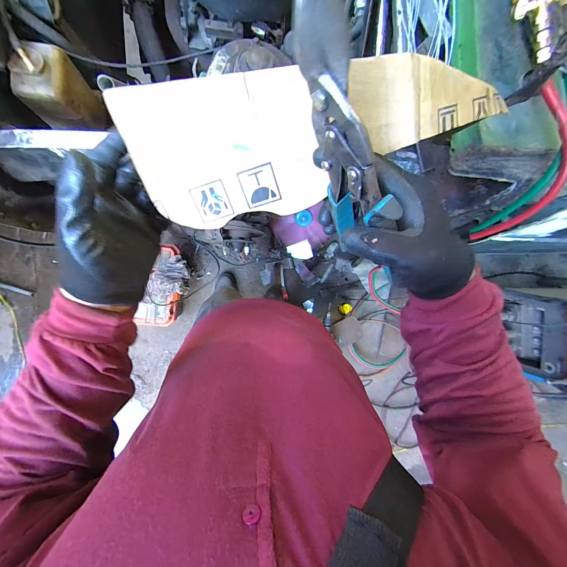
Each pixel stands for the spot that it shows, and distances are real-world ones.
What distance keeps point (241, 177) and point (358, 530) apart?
28.0 cm

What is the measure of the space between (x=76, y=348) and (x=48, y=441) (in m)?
0.099

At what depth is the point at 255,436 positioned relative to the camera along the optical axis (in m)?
0.223

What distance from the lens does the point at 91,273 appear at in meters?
0.228

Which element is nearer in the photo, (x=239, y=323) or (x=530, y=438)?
(x=530, y=438)

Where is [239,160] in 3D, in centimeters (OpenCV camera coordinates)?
(-4.1, -11.3, 23.3)

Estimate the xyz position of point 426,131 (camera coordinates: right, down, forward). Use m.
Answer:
(0.124, -0.132, 0.219)

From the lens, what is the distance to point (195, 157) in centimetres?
23.2

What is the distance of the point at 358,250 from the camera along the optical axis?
0.213m

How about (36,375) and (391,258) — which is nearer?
(391,258)

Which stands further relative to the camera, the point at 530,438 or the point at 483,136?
the point at 483,136

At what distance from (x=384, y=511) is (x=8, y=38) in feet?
2.497

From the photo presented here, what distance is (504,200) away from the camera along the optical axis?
46.8cm

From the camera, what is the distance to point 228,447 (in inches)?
8.13

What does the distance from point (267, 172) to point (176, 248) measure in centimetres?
111.9

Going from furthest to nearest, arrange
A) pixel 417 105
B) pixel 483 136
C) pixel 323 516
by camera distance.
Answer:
pixel 483 136 > pixel 417 105 > pixel 323 516

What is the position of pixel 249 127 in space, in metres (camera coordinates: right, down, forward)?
(-0.029, -0.134, 0.217)

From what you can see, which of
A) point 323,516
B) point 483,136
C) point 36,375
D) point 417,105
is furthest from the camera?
point 483,136

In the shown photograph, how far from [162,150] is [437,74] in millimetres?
243

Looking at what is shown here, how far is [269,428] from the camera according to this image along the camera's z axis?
23.3 cm

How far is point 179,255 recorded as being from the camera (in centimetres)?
121.3

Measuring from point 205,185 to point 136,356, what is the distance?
1455 millimetres

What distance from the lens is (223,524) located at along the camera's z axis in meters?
0.160
